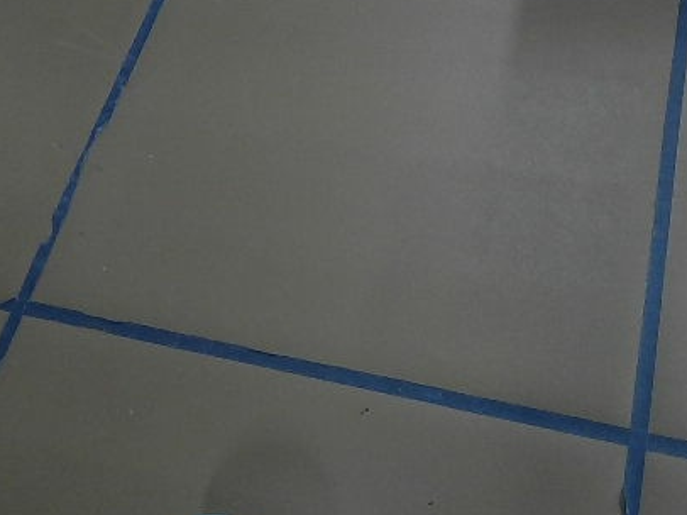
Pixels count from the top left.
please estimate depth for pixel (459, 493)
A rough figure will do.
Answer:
45cm, roughly.
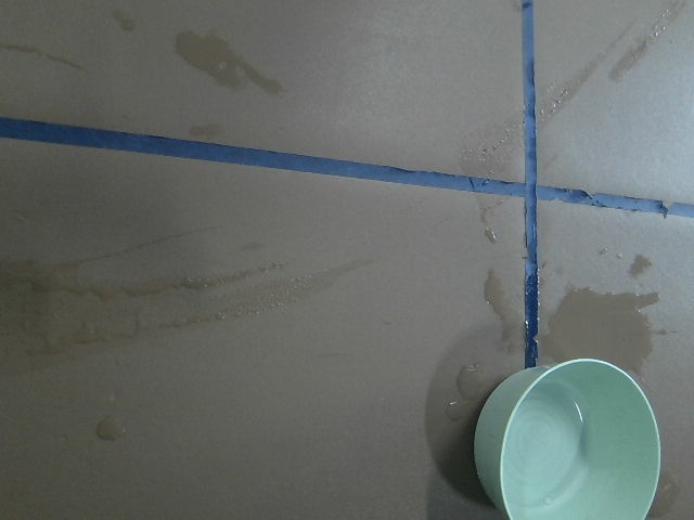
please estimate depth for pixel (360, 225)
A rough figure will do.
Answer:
31cm, roughly.
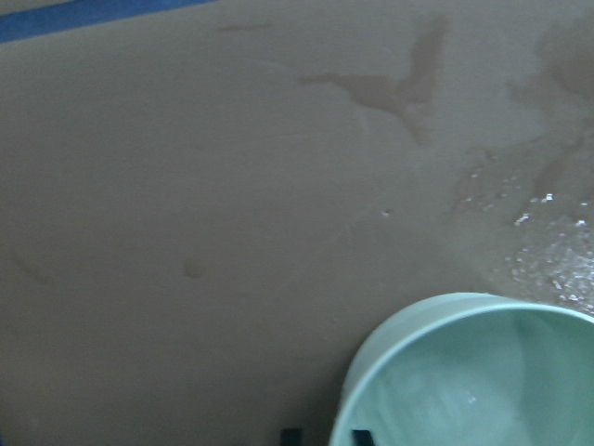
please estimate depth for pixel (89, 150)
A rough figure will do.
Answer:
17cm, roughly.
